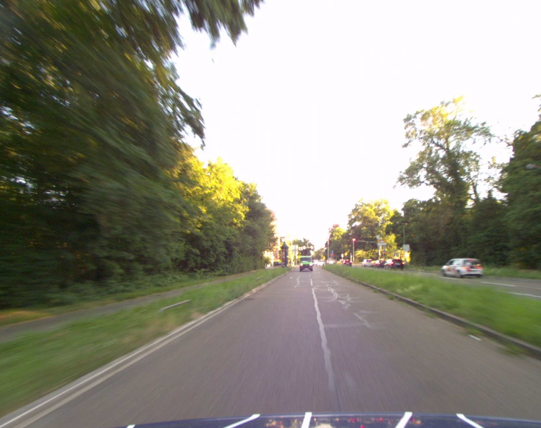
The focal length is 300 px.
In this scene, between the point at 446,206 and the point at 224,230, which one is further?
the point at 446,206

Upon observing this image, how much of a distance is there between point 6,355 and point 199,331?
11.1ft

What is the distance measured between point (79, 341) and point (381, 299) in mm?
9834

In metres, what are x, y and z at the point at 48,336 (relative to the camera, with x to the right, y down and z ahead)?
(-4.69, 2.66, 6.64)

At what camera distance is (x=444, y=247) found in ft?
125

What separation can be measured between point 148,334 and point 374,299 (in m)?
8.60

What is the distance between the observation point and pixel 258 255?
160ft

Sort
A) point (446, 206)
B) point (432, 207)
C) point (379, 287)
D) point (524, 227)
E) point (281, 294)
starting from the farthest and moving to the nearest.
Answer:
point (432, 207)
point (446, 206)
point (524, 227)
point (281, 294)
point (379, 287)

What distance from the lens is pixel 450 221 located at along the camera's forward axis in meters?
39.2

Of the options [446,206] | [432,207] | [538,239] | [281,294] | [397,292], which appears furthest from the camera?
[432,207]

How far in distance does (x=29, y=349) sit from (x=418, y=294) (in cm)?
1004

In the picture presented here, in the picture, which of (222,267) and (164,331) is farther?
(222,267)

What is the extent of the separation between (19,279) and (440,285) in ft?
48.3

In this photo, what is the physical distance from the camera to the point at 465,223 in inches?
1353

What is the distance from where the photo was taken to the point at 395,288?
39.3 feet

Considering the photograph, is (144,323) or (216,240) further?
(216,240)

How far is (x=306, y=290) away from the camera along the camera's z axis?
15726 millimetres

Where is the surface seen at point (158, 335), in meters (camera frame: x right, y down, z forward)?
(-2.33, 2.57, 6.28)

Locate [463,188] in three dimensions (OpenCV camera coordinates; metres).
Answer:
(23.92, -3.24, 34.79)

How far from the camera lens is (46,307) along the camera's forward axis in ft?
35.1

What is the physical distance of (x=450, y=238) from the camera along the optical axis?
3600 centimetres

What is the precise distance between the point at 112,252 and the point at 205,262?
12311mm

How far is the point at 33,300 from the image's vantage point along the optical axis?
1082 centimetres
